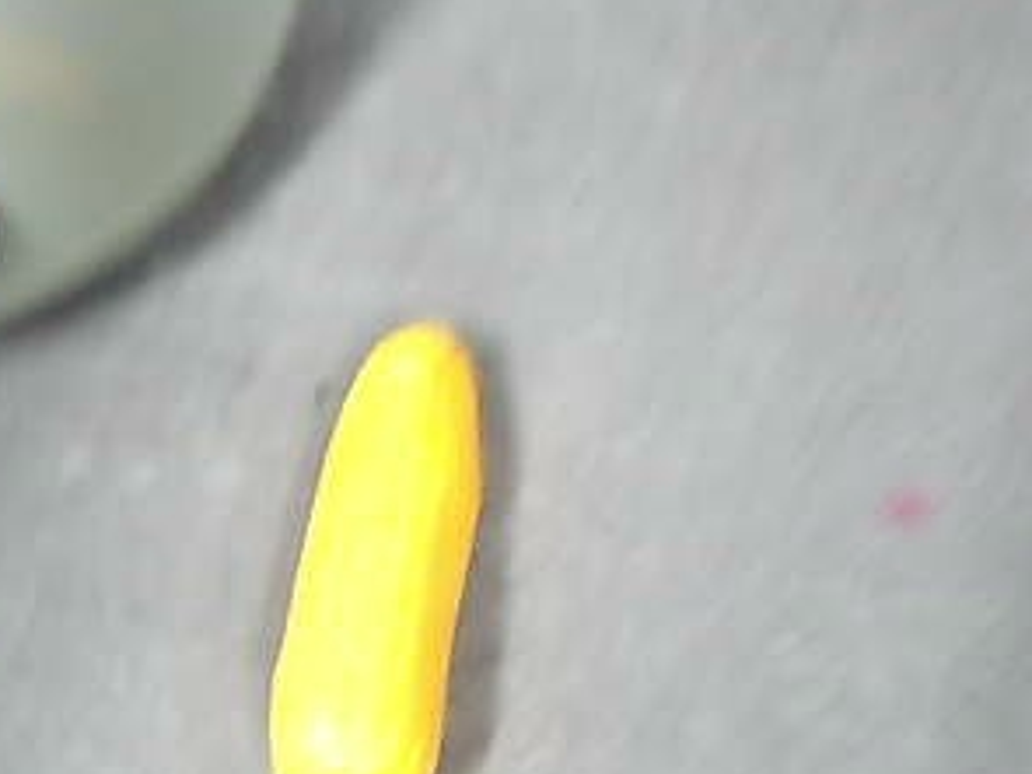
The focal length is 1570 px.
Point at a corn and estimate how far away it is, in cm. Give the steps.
Pixel: (362, 674)
Edge pixels: (298, 567), (460, 593)
Apparent size = √((460 - 298)² + (593 - 567)²) = 164 px
Actual size ≈ 4.0 cm
Distance = focal length · actual size / apparent size = 1570 · 4.0 / 164 = 38.3 cm
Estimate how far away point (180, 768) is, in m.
0.410
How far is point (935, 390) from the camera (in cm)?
39.0
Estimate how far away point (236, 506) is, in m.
0.432
